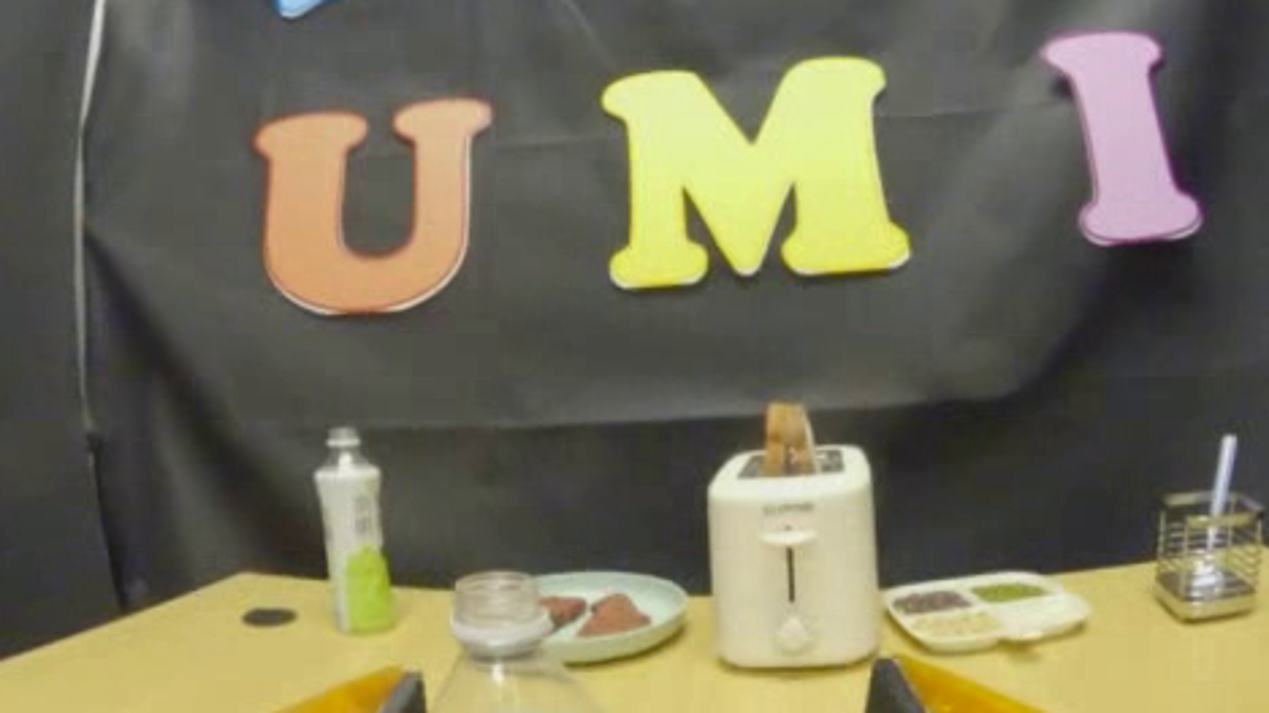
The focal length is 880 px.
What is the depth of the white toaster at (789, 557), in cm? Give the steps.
Real size ≈ 12.1 cm
Edges: (710, 563), (875, 552)
Size in pixels = √((875 − 710)² + (563 − 552)²) = 165 px
Depth = focal length × real size ÷ size in pixels = 880 × 12.1 ÷ 165 = 64.5 cm
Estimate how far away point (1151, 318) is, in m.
0.88
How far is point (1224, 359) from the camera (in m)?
0.86
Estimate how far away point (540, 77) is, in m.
0.99
